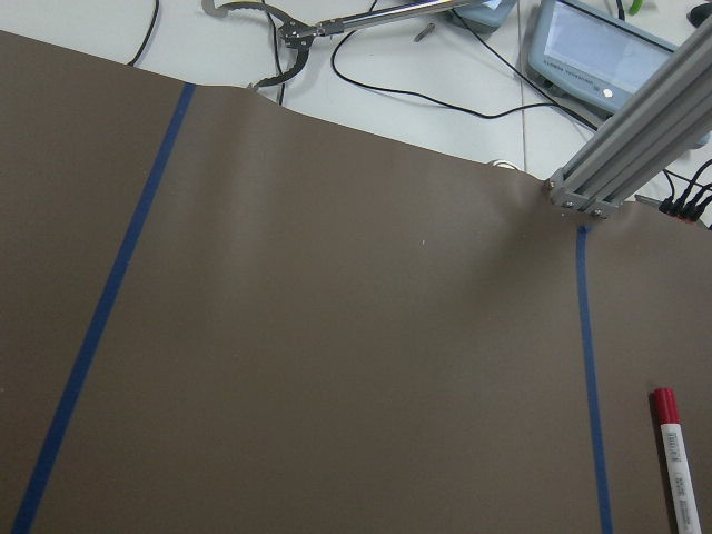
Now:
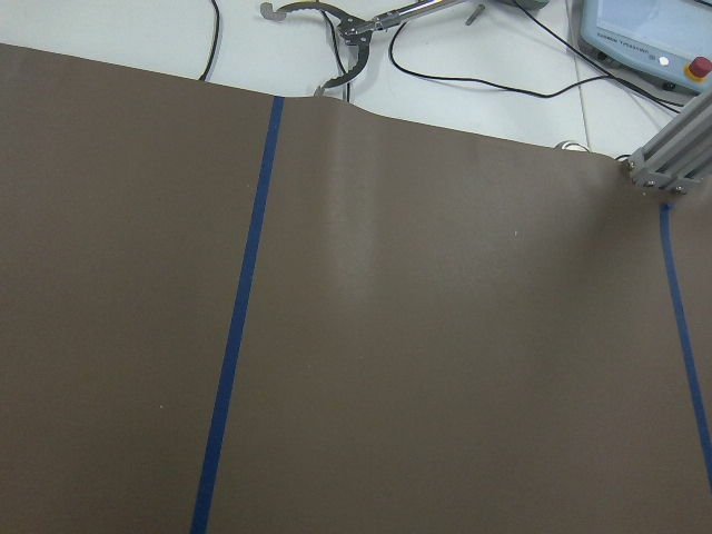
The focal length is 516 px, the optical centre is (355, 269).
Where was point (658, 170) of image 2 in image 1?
[576, 191]
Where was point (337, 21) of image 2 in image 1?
[280, 23]
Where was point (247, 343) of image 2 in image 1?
[109, 330]
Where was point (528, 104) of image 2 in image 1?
[468, 122]
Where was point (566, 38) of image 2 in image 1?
[515, 64]
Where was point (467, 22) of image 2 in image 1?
[416, 39]
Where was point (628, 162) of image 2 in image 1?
[549, 182]
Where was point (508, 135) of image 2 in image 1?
[445, 151]
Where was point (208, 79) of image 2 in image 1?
[136, 65]
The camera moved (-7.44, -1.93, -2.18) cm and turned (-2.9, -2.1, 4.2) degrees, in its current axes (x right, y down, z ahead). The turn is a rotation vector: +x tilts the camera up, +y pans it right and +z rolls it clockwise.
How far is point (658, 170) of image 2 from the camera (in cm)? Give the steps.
Match in image 1: (576, 191)
Lens distortion: small
Without the rotation = (576, 191) rotated by (2.9, 2.1, -4.2) degrees = (594, 145)
Disparity in x = 594 − 658 = -64 px
Pixels from centre = 594 − 355 = 239 px
Depth = (focal length × move right − pixels from centre × move ahead) / disparity = (516 × (-7.44) − 239 × (-2.18)) / (-64) = (-3839.04 − (-521.02)) / (-64) = -3318.02 / (-64) = 51.8 cm
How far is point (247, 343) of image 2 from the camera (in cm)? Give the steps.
Match in image 1: (109, 330)
Lens distortion: small
Without the rotation = (109, 330) rotated by (2.9, 2.1, -4.2) degrees = (137, 320)
Disparity in x = 137 − 247 = -110 px
Pixels from centre = 137 − 355 = -218 px
Depth = (focal length × move right − pixels from centre × move ahead) / disparity = (516 × (-7.44) − (-218) × (-2.18)) / (-110) = (-3839.04 − 475.24) / (-110) = -4314.28 / (-110) = 39.2 cm
